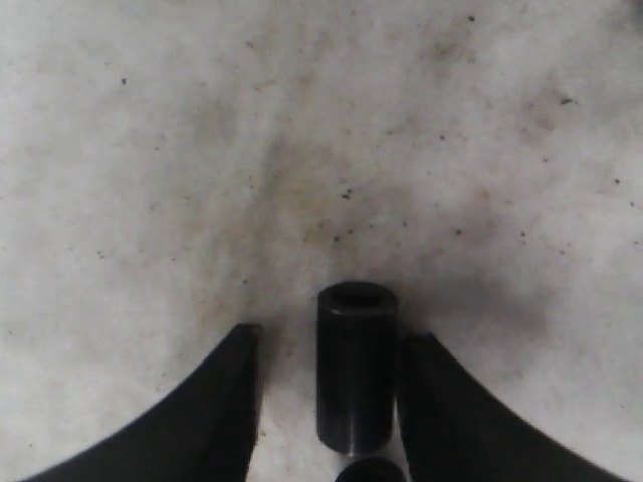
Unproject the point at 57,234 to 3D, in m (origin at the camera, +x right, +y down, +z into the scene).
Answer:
(-0.064, 0.004, 0.122)

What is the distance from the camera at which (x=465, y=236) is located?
0.11 m

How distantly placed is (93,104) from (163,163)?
20 millimetres

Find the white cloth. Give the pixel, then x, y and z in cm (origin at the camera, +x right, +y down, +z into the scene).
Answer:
(302,151), at (-0.4, -1.5, 11.2)

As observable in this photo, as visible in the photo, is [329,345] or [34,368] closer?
[329,345]

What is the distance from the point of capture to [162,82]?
0.363ft

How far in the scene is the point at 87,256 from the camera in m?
0.12

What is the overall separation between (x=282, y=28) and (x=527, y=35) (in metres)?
0.05

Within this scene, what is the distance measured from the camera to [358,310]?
0.346ft

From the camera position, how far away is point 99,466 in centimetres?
6.2

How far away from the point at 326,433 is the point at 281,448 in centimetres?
2.3

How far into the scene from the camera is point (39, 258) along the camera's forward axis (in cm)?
12.4

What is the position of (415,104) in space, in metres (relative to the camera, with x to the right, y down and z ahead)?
(0.020, -0.025, 0.107)

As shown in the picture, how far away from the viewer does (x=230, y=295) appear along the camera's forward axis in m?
0.12

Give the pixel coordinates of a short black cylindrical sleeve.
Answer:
(357,367)

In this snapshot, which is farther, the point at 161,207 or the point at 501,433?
the point at 161,207

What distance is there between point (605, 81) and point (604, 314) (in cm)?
5.2

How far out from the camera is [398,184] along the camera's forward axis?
11.2cm
